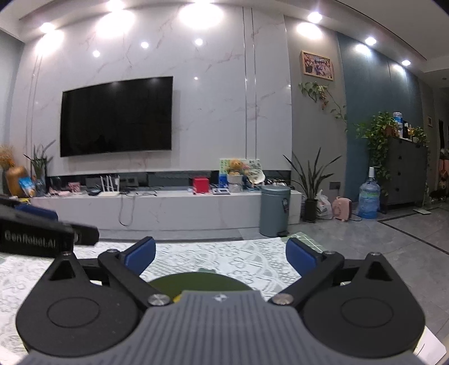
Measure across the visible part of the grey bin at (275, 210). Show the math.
True span ≈ 24.2 cm
Opposite edges: (260, 210), (289, 211)
Span in the image = √((289 − 260)² + (211 − 210)²) = 29 px
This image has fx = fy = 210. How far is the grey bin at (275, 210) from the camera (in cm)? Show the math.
Distance = focal length × true span ÷ span in the image = 210 × 24.2 ÷ 29 = 175.2 cm
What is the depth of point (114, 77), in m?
1.69
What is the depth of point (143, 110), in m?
1.74
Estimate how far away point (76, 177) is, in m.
1.87
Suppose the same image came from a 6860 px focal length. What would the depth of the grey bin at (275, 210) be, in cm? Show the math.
Distance = focal length × true span ÷ span in the image = 6860 × 24.2 ÷ 29 = 5724.6 cm
